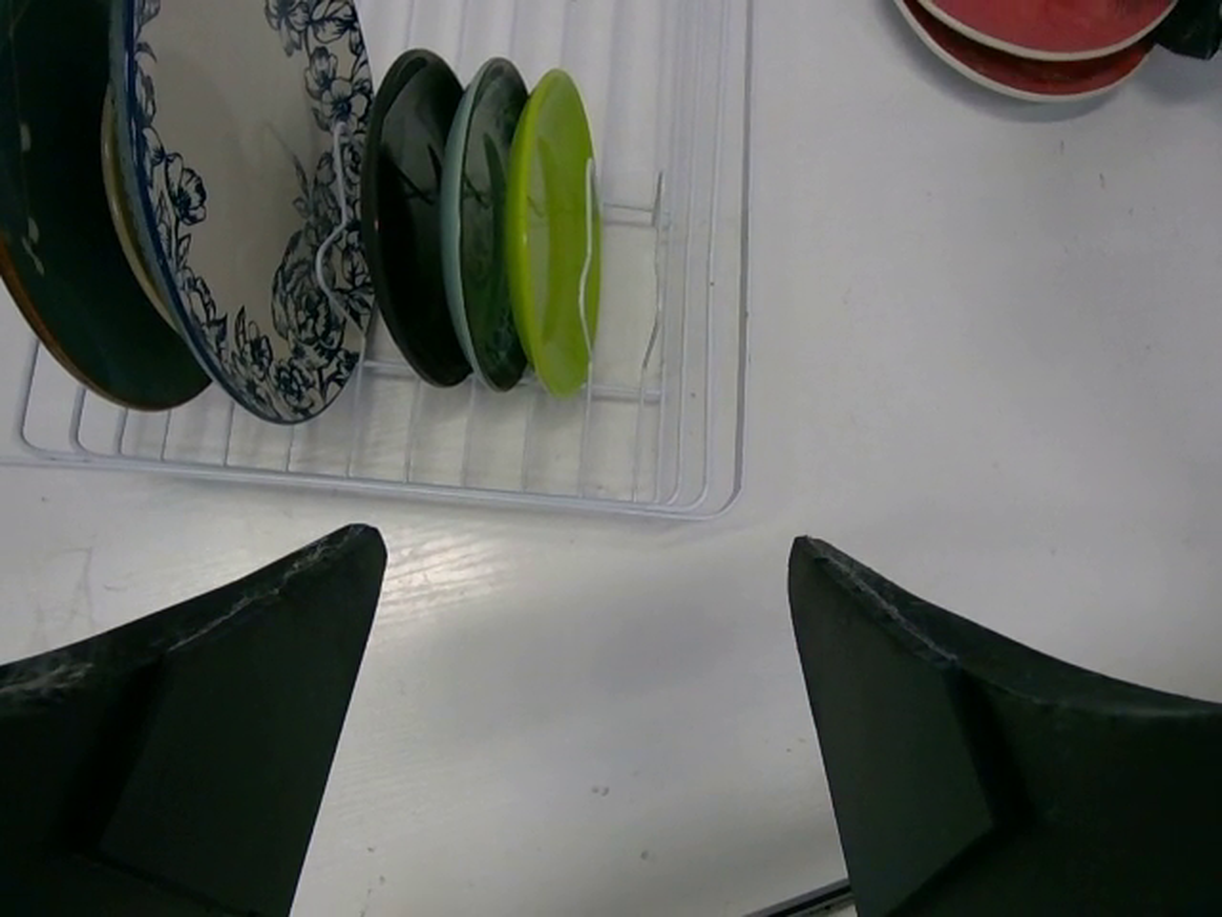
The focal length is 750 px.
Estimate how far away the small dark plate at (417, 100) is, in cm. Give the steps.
True size ≈ 13.2 cm
Edge pixels: (409, 52), (418, 373)
Apparent size = √((418 - 409)² + (373 - 52)²) = 321 px
Depth = focal length · true size / apparent size = 750 · 13.2 / 321 = 30.8 cm
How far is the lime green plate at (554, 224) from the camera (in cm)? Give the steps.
True size ≈ 13.8 cm
Edge pixels: (553, 71), (553, 394)
Apparent size = 394 - 71 = 323 px
Depth = focal length · true size / apparent size = 750 · 13.8 / 323 = 32.0 cm
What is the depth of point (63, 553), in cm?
37.1
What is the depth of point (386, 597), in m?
0.39
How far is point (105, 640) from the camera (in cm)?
8.9
